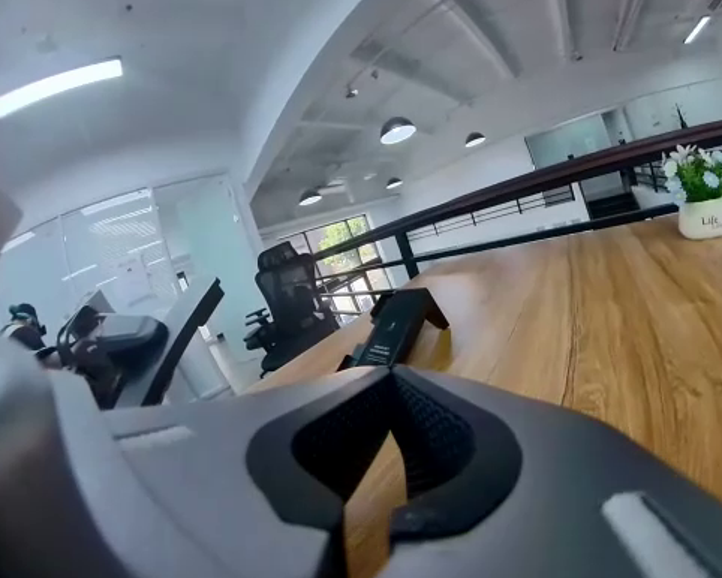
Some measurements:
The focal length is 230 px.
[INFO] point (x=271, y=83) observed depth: 153.5 centimeters
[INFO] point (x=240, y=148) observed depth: 254.5 centimeters
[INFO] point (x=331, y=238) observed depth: 570.6 centimeters
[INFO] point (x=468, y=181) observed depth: 501.3 centimeters
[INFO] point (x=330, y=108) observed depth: 341.0 centimeters
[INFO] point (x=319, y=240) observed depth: 563.4 centimeters
